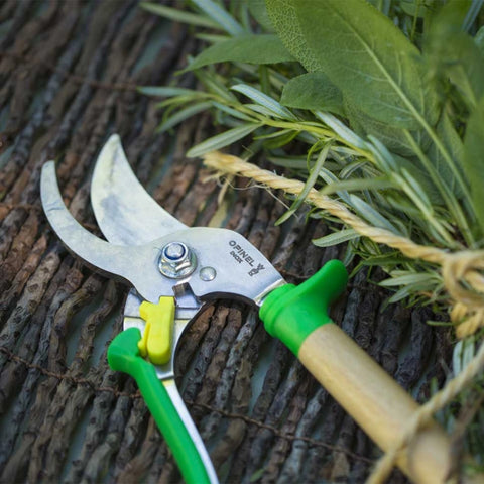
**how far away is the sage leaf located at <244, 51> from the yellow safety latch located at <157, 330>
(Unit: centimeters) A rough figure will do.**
about 15 cm

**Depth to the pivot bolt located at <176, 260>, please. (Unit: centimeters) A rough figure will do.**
about 43 cm

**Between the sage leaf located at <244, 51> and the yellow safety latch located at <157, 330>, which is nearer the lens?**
the yellow safety latch

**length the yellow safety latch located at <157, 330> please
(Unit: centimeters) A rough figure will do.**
about 3 cm

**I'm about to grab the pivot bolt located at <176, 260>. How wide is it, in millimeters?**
about 15 mm

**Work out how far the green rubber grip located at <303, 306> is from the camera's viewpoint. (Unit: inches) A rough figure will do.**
about 16 in

